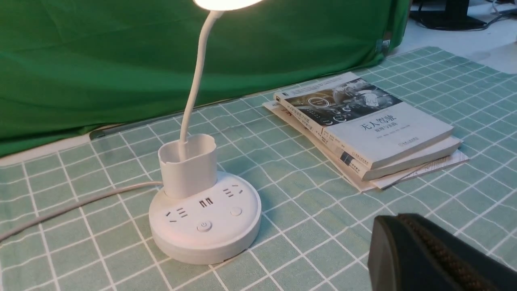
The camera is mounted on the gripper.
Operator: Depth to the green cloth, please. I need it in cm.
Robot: Approx. 54.6 cm.
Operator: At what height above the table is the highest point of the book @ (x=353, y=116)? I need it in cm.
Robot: Approx. 3.9 cm.
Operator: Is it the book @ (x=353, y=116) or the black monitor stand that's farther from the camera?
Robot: The black monitor stand.
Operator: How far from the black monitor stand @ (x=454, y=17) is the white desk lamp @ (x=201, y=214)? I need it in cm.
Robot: Approx. 111.8 cm.
